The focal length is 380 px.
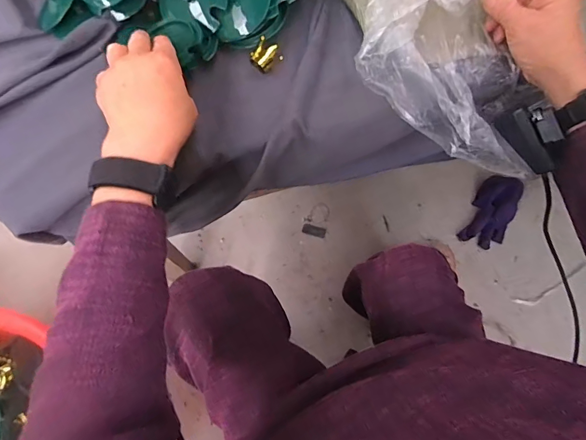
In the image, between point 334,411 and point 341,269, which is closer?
point 334,411

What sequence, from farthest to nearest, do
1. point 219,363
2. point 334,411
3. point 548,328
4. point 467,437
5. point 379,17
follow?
1. point 548,328
2. point 219,363
3. point 379,17
4. point 334,411
5. point 467,437

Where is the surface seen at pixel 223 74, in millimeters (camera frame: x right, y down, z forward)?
(-73, -154, 402)

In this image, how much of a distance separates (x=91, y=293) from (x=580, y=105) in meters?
0.429

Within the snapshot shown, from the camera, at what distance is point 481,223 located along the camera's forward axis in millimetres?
827

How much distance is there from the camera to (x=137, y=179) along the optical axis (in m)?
0.281

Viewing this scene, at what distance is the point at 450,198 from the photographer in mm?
848

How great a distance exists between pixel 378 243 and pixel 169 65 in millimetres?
613

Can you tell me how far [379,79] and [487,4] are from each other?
0.123m

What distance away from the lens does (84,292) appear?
0.251 metres

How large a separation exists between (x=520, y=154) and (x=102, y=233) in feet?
1.256

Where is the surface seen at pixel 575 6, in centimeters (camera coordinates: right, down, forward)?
(24.3, -18.4, 32.8)

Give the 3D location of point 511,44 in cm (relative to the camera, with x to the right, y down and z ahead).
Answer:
(20.9, -16.8, 36.5)

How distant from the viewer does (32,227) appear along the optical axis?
1.197 ft

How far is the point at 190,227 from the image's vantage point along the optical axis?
43.9 cm

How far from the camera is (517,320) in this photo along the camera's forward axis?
0.769 m

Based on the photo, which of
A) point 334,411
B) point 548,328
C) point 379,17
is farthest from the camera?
point 548,328

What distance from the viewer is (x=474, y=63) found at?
38.0cm

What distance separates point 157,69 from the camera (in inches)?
12.42

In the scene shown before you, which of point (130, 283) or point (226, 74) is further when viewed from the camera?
point (226, 74)

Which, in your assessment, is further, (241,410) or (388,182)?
(388,182)

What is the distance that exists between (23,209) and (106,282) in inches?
6.90

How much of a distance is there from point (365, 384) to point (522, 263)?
0.626 m
